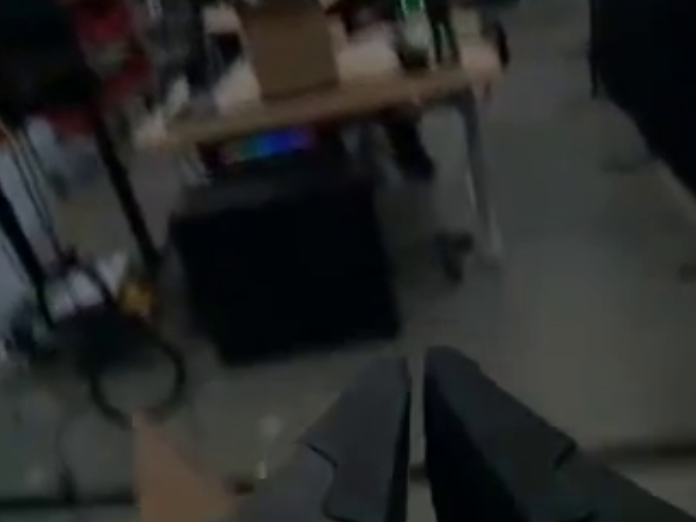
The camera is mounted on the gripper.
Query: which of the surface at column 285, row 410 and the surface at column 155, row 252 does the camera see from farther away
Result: surface at column 155, row 252
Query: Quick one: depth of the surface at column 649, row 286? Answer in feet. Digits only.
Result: 7.1
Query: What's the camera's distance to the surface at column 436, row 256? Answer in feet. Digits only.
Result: 8.5
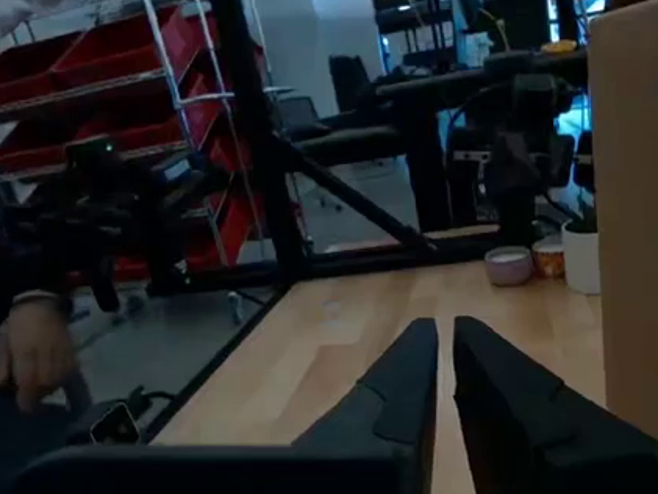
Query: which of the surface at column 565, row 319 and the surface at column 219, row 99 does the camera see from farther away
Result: surface at column 219, row 99
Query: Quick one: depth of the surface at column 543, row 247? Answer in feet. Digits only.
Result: 2.1
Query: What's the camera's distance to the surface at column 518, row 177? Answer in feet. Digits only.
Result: 1.8
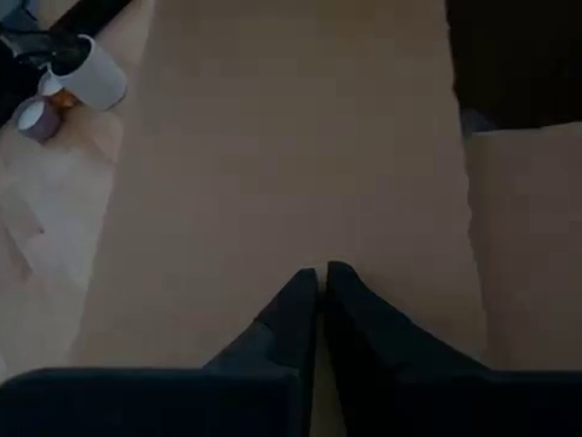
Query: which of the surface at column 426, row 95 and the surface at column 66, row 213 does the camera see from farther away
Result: surface at column 66, row 213
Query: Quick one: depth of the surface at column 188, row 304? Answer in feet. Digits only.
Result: 0.4
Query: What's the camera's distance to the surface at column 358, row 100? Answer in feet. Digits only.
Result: 0.4
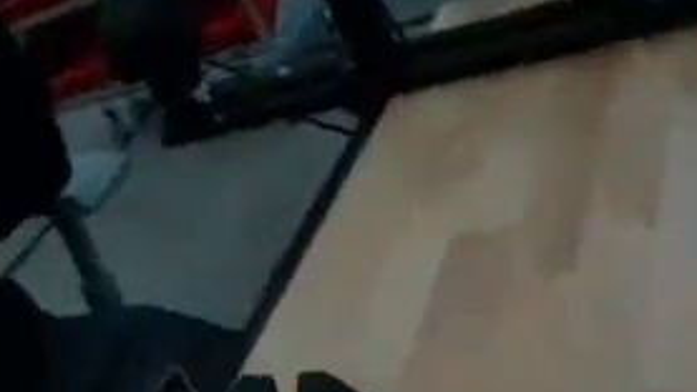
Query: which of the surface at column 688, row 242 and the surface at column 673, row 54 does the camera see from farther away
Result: surface at column 673, row 54
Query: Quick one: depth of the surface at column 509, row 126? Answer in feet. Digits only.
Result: 2.2
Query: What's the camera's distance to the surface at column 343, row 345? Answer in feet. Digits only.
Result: 1.7
